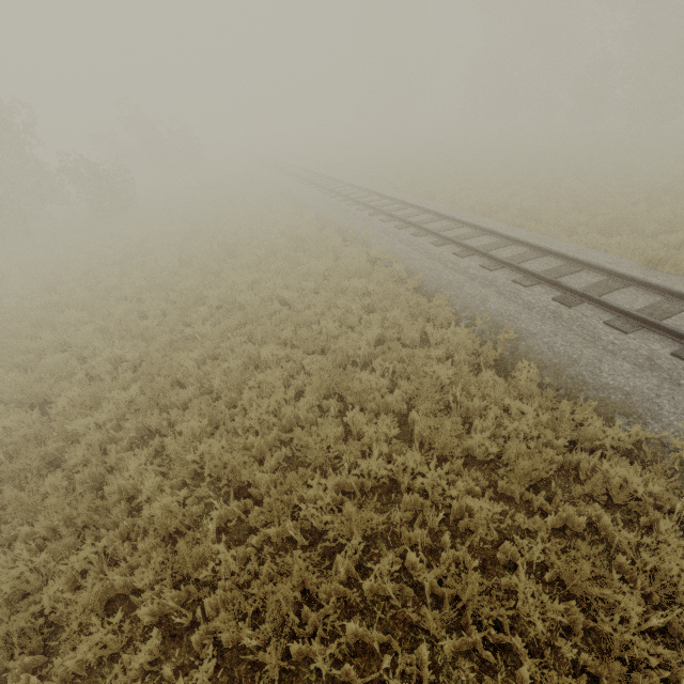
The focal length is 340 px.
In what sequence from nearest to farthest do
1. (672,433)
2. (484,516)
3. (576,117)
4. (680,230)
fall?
(484,516), (672,433), (680,230), (576,117)

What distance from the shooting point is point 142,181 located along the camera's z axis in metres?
34.1

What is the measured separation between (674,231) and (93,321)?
1866 cm

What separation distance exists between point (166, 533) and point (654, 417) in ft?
24.6

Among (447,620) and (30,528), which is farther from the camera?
(30,528)

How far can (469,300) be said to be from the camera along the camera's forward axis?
341 inches

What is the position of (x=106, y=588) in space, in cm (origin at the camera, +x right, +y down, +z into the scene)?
(-293, 306, 425)

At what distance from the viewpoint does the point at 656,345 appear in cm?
632

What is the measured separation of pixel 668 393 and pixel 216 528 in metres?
7.38

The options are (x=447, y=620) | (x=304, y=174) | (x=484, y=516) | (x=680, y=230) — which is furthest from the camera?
(x=304, y=174)

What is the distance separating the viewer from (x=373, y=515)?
14.5 feet

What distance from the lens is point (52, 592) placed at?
414 centimetres

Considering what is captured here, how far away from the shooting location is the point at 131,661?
352cm

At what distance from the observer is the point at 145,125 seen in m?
33.6

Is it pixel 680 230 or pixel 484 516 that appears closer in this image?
pixel 484 516

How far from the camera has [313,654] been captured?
11.9 ft

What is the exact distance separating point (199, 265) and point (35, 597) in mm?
10818

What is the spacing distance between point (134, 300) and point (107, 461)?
258 inches

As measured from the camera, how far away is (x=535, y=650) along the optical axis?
11.7 ft

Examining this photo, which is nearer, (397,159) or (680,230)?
(680,230)
